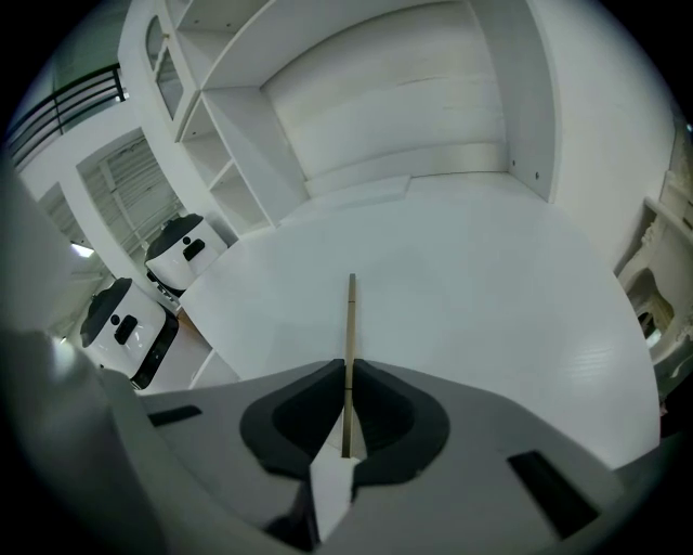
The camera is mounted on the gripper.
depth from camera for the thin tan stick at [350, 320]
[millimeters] approx. 144 mm
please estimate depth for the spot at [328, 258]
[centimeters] approx. 24.0 cm
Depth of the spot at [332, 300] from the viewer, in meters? approx. 0.173 m
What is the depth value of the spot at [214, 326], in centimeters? approx. 22.0 cm
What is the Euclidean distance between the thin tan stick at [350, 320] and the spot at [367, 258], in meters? approx. 0.093 m
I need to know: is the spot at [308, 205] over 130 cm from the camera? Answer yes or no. no
